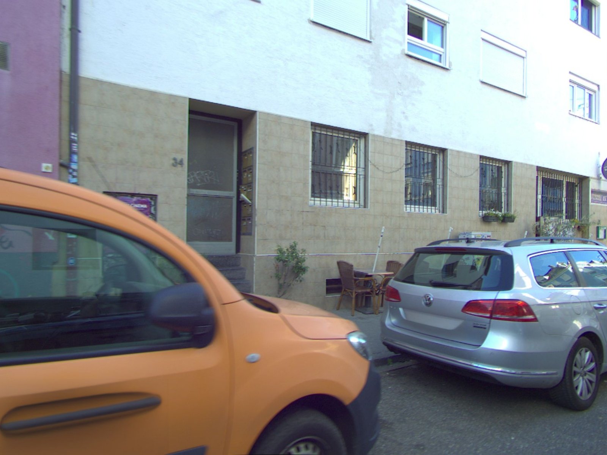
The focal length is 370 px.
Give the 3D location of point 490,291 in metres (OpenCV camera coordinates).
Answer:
(1.58, 0.53, 3.27)

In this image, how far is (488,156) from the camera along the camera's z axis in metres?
10.1

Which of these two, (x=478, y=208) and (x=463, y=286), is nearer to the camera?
(x=463, y=286)

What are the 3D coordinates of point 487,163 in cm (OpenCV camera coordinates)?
(511, -171, 1077)

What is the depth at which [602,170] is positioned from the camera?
1292cm

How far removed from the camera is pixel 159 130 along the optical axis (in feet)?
17.5

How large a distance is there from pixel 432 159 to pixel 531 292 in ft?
19.9

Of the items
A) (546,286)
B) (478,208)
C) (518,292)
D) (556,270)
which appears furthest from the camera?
(478,208)

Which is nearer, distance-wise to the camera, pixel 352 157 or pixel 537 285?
pixel 537 285

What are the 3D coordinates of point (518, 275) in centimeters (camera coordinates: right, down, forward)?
(189, 41, 341)

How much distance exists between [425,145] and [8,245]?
8.63 m

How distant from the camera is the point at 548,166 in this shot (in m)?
11.6

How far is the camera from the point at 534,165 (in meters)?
11.5

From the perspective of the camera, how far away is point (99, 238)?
148cm

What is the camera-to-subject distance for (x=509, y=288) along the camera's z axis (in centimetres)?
325

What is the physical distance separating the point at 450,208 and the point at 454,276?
5830 millimetres

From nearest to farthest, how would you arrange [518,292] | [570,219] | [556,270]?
[518,292] → [556,270] → [570,219]

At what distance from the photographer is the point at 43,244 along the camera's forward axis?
135 cm

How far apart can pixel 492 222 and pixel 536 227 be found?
1690 mm

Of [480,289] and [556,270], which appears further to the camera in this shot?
[556,270]

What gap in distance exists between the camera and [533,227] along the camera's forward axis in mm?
10789

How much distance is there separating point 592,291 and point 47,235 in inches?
177

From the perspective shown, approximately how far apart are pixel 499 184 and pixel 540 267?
7.65 metres
